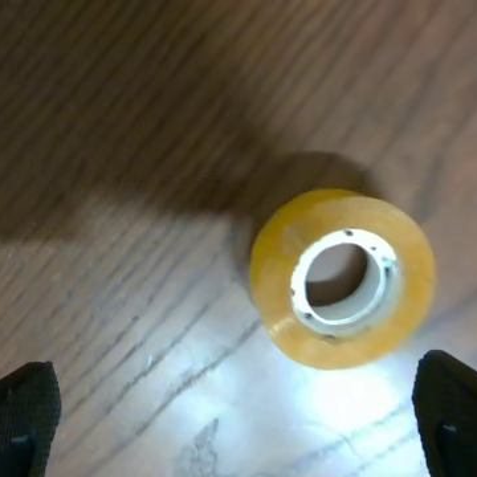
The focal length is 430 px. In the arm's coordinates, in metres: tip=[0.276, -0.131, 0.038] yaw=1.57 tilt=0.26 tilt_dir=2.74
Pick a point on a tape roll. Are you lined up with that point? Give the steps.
Tape roll: at (333, 337)
Going straight down, the gripper lands at: (209, 310)
Gap right in the picture ≈ 0.037 m
Gap up in the picture ≈ -0.004 m
Picture right, in the arm's axes = (cos(yaw), sin(yaw)) = (cos(1.57), sin(1.57)) = (0.001, 1.000)
Picture up, in the arm's axes = (-sin(yaw), cos(yaw)) = (-1.000, 0.001)
Move = gap right × picture right + gap up × picture up = 0.037 × (0.001, 1.000) + (-0.004) × (-1.000, 0.001) = (0.004, 0.037) m
Target = tip + move = (0.276, -0.131) + (0.004, 0.037) = (0.280, -0.094) m
Length of the move = √(0.004² + 0.037²) = 0.037 m
Lined up (within 0.02 m)? 0.037 ≥ 0.02, so no
